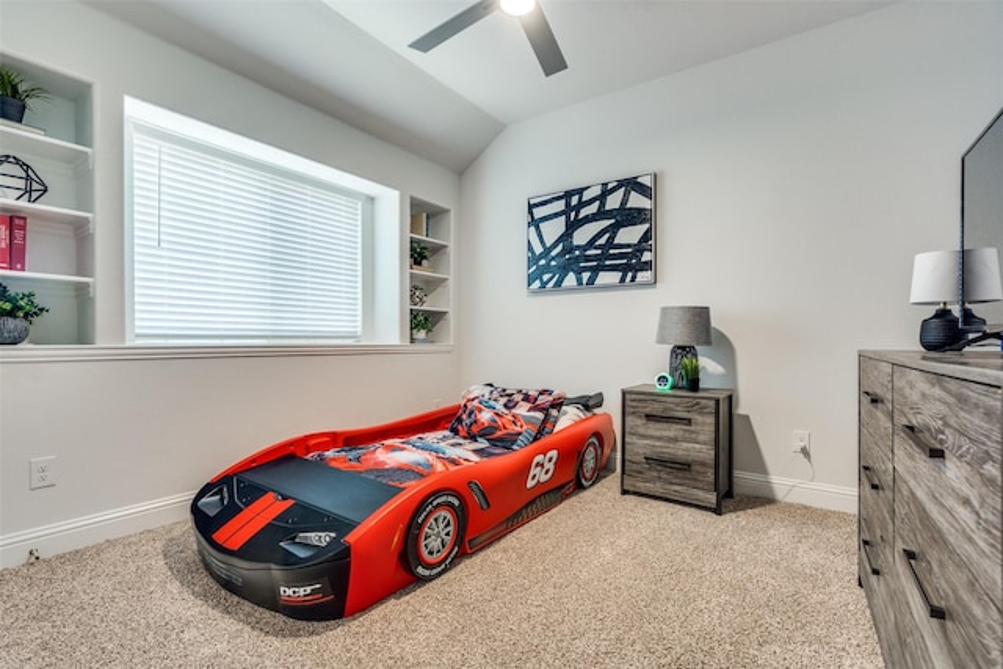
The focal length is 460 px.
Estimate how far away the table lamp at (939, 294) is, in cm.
157.4
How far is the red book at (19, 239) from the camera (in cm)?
182.5
